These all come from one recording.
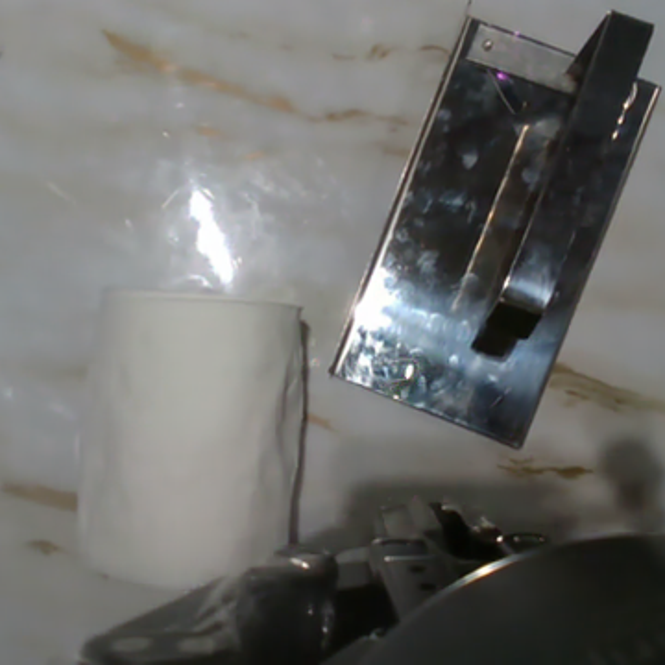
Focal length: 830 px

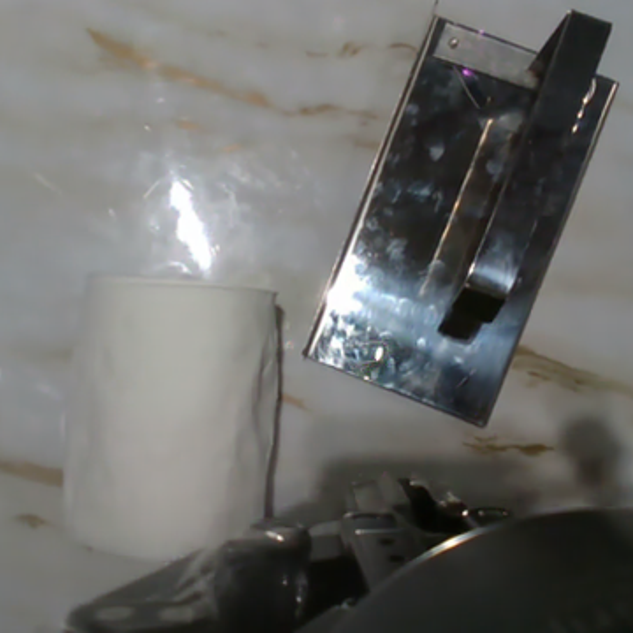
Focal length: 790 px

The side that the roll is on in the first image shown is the left.
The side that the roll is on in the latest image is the left.
